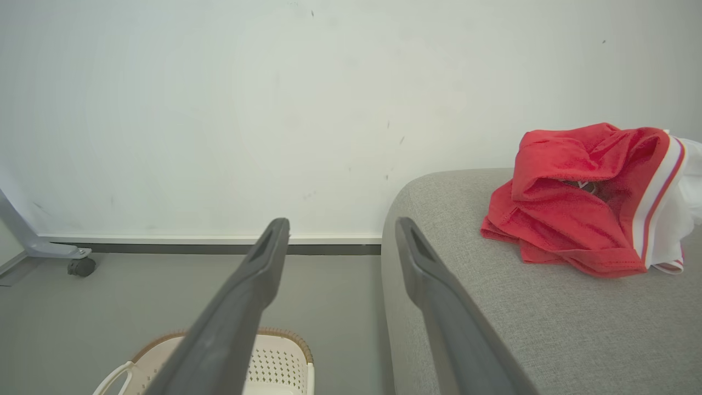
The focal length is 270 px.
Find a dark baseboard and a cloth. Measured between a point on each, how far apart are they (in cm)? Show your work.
Dark baseboard: at (120, 248), depth ~ 79.8 cm
Cloth: at (607, 228), depth ~ 23.5 cm
Difference across the image ~ 94.1 cm
Depth difference = 79.8 - 23.5 = 56.3 cm
Straight-line distance = sqrt(difference across the image**2 + depth difference**2) = sqrt(94.1**2 + 56.3**2) = 109.7 cm
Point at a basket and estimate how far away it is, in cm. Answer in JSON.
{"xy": [281, 368], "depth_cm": 47.5}
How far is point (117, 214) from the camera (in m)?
0.742
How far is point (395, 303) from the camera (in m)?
0.391
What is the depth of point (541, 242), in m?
0.264
